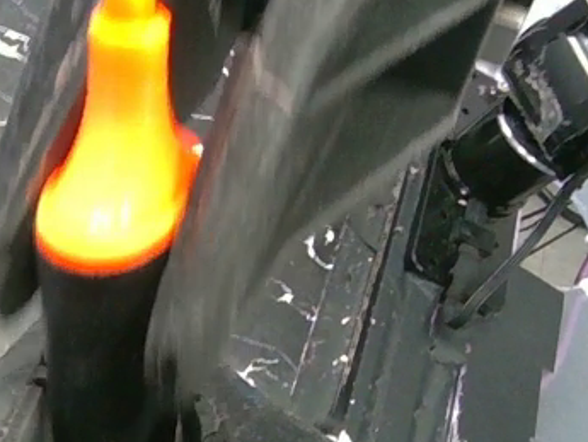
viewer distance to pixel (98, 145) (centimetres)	7.4
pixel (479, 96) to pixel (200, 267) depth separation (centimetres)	44.3
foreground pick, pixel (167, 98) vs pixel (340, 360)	pixel (167, 98)
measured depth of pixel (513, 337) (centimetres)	50.7
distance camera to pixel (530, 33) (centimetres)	46.5
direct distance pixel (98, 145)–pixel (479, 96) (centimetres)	47.2
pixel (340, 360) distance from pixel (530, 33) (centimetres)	21.8
